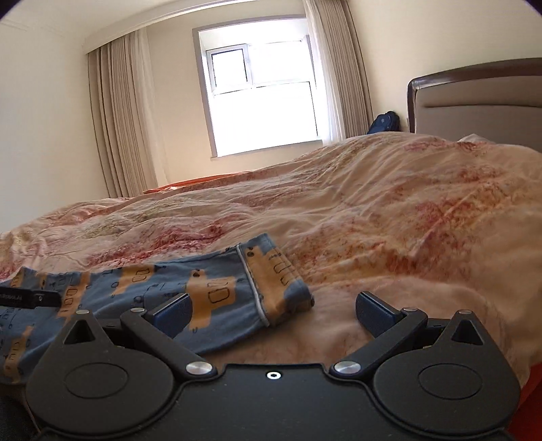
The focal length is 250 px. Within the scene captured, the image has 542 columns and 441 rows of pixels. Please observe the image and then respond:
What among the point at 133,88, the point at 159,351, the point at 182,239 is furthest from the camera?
the point at 133,88

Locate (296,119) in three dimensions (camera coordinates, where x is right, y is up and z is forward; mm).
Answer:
(307, 1598, 3284)

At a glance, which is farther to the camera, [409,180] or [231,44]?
[231,44]

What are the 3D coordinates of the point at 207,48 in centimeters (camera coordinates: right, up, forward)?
(-89.1, 246.3, 261.5)

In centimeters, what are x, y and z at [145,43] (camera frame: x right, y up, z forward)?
(-150.4, 223.3, 204.4)

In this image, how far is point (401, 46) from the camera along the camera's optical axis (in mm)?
1530

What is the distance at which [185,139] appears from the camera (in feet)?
8.52

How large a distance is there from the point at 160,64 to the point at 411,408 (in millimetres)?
3264

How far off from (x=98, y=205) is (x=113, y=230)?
0.42 m

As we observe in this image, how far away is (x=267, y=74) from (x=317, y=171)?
3.30 metres

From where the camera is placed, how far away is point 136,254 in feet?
1.08

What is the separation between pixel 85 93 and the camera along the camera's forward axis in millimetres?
1983

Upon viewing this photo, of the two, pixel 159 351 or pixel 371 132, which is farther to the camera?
pixel 371 132

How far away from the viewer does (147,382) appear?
1.83 inches

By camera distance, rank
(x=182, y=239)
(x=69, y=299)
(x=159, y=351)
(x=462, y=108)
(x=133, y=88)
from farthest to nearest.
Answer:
(x=133, y=88) → (x=462, y=108) → (x=182, y=239) → (x=69, y=299) → (x=159, y=351)

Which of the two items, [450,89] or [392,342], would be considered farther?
[450,89]

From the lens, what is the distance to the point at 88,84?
2008 millimetres

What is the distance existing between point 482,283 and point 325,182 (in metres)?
0.33

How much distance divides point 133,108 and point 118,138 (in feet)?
1.29

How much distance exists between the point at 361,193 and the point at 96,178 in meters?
2.96

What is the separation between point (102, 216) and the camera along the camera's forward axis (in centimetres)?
62.2

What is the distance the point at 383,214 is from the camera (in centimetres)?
24.7

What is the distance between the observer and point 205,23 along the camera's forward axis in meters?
2.13
